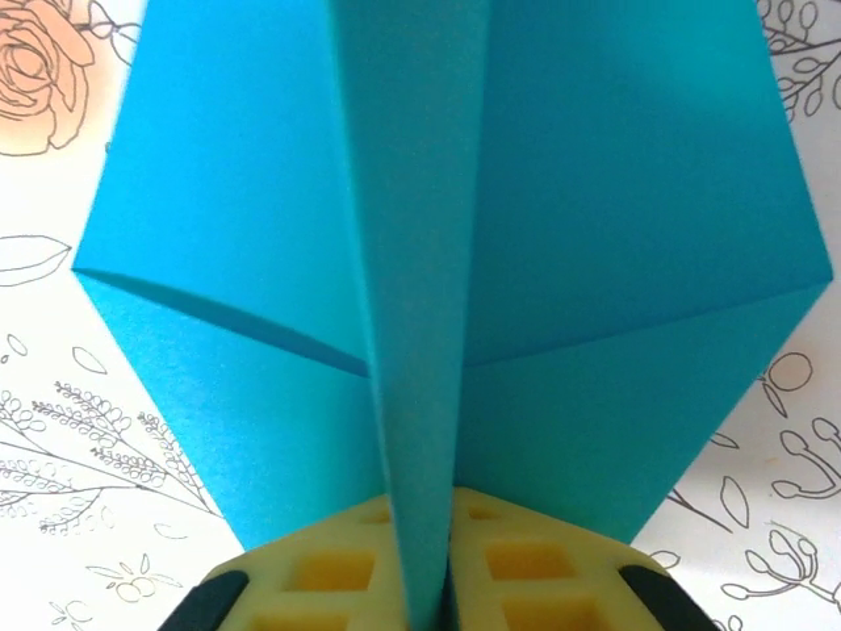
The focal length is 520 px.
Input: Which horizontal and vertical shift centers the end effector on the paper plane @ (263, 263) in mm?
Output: 25 mm to the left and 46 mm up.
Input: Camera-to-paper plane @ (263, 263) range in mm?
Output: Depth: 77 mm.
